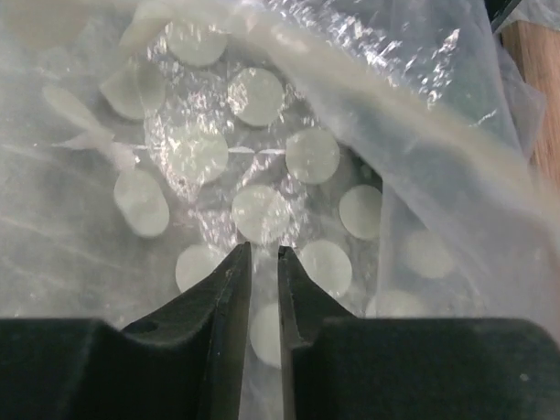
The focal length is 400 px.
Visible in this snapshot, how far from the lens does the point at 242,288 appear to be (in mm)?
111

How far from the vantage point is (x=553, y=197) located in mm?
247

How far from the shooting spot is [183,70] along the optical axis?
193 millimetres

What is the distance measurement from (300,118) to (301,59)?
0.102ft

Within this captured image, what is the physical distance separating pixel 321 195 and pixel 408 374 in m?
0.179

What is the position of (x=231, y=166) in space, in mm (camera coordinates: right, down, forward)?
(-24, -22, 194)

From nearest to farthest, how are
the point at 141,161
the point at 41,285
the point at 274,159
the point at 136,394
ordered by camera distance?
the point at 136,394 < the point at 41,285 < the point at 141,161 < the point at 274,159

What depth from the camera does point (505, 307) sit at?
0.236m

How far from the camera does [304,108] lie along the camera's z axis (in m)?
0.213

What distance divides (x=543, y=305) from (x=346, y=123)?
16.3cm

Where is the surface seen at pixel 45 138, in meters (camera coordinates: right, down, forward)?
(-0.101, -0.031, 0.168)

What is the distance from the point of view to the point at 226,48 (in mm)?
203

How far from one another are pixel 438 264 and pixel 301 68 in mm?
133

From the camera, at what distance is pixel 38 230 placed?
0.531ft

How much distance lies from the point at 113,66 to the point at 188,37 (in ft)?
0.131

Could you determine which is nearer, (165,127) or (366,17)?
(165,127)

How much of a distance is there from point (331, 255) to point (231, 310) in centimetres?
12.2

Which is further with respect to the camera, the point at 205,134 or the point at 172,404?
the point at 205,134

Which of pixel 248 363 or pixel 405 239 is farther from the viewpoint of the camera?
pixel 405 239

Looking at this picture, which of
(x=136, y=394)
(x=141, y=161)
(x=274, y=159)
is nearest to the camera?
(x=136, y=394)

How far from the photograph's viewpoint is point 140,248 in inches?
6.86

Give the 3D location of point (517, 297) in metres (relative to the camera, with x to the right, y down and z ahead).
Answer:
(0.142, 0.053, 0.238)

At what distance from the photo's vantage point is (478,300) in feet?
0.760
